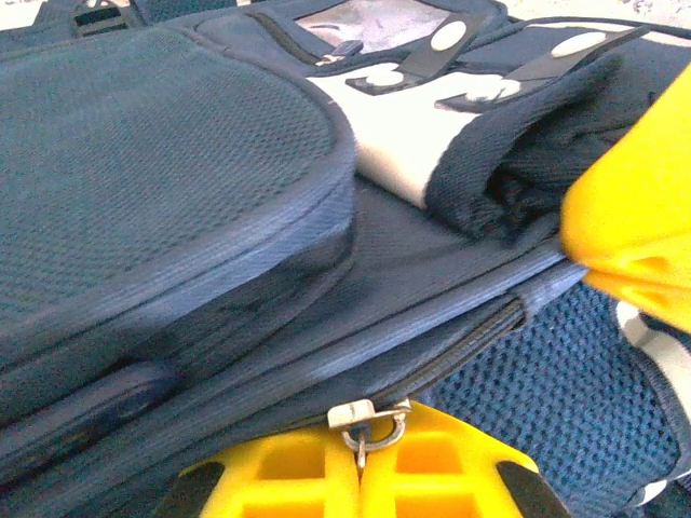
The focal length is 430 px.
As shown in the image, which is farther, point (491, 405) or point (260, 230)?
point (491, 405)

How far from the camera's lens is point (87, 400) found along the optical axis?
74mm

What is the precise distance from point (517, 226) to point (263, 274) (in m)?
0.050

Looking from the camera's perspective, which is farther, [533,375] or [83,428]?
[533,375]

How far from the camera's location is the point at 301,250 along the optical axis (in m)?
0.077

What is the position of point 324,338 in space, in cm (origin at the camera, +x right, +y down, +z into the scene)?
(-0.4, 1.3, 7.1)

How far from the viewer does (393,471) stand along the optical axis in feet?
0.201

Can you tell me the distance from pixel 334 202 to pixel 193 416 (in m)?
0.045

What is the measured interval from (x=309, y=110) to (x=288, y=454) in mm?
70

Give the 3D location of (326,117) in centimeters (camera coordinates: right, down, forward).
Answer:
(-0.5, -3.1, 9.2)

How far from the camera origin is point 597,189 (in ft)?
0.229

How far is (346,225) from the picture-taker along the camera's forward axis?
8.2 cm

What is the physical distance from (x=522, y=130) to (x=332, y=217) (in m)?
0.040

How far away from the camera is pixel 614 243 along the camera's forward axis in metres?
0.065

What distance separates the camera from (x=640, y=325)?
0.115m

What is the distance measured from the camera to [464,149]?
8.6 centimetres
